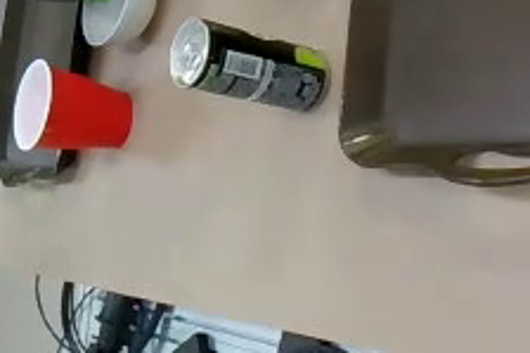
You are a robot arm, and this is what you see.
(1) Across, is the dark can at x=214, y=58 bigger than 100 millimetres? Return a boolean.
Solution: False
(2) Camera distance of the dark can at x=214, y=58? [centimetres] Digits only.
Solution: 58.7
